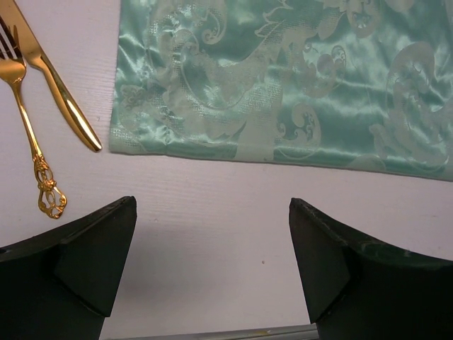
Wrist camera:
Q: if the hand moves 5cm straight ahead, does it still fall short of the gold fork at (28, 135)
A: yep
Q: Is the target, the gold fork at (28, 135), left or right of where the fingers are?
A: left
